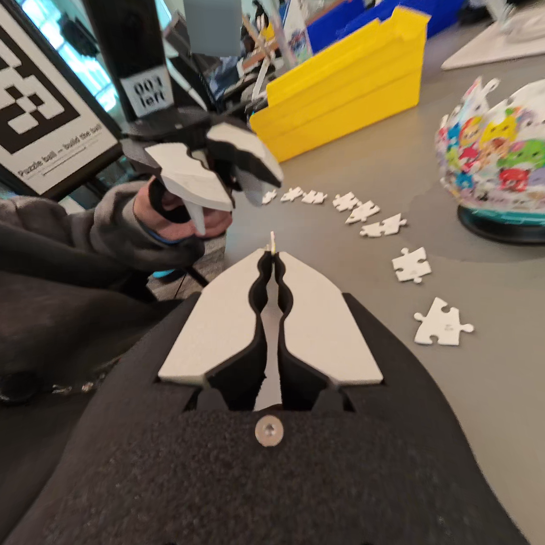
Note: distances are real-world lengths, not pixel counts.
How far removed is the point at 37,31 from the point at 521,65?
2.610 ft

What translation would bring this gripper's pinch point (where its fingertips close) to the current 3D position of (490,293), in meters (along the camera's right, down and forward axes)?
(0.160, 0.026, 0.025)

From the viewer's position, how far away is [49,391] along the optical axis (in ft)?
0.69

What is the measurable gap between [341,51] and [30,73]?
598 mm

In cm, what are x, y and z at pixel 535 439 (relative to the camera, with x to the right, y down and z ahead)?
(13.6, 8.7, 11.9)

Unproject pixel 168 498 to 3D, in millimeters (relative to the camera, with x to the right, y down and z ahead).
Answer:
(-18, 40, 40)

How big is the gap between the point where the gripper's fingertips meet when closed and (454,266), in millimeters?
161

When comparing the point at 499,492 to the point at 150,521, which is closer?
the point at 150,521

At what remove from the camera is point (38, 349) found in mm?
211

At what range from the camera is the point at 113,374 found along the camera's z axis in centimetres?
6.3

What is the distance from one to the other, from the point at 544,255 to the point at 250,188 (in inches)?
9.10

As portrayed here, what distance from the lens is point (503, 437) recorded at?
0.12m

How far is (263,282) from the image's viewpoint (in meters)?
0.10

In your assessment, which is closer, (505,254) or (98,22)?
(98,22)

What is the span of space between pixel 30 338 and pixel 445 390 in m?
0.34

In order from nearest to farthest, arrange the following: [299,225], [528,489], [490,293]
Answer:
[528,489], [490,293], [299,225]

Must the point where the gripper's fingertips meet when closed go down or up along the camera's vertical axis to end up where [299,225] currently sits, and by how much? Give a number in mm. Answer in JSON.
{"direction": "up", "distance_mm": 55}

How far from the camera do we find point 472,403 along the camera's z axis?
5.40 inches

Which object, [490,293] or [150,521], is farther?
[490,293]

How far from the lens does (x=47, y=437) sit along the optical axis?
0.621 feet

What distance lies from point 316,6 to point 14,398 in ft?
8.26

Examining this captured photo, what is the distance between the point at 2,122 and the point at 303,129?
53.0 cm

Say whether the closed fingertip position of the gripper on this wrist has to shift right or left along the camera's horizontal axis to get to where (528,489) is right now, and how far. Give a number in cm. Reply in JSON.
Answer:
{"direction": "right", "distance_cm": 12.4}

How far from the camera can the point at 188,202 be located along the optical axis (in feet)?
0.55

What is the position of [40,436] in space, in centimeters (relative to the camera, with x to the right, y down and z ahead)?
(-19.0, 13.5, 18.7)

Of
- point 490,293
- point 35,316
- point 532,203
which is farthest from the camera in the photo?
point 35,316

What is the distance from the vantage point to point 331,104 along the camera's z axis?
0.39 metres
